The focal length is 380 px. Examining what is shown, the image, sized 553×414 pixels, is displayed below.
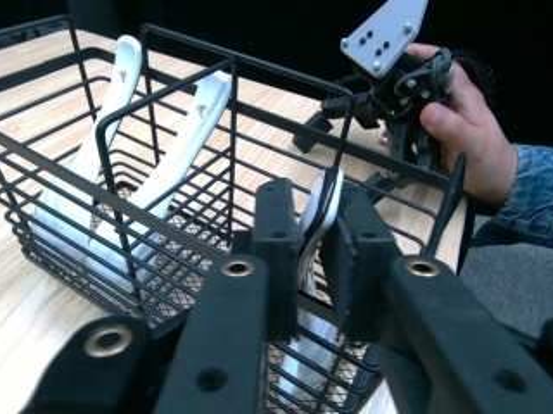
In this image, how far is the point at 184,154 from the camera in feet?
0.60

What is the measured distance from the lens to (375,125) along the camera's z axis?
1.217 feet

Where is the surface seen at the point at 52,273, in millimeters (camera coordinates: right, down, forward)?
(-135, 40, 224)

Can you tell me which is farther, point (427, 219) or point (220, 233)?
point (427, 219)

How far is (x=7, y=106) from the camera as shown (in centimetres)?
39.5

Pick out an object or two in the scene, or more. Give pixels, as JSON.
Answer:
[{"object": "black wire rack", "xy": [6, 156]}, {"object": "white plate", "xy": [324, 207]}]

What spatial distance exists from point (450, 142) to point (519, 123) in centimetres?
70.7

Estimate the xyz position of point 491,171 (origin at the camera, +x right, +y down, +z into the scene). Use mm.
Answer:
(176, -29, 306)

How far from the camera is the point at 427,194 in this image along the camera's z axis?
339 millimetres

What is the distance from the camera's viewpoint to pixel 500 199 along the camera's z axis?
322mm

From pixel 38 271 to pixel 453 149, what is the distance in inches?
12.24

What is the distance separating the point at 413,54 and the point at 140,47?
22.2 centimetres

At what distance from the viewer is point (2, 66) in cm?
46.1

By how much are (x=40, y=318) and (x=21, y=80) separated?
0.452 feet

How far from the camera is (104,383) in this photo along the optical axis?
1.94 inches

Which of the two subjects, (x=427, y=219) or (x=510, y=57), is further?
(x=510, y=57)

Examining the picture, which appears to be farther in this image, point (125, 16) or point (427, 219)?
point (125, 16)

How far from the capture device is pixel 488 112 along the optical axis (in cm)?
29.9
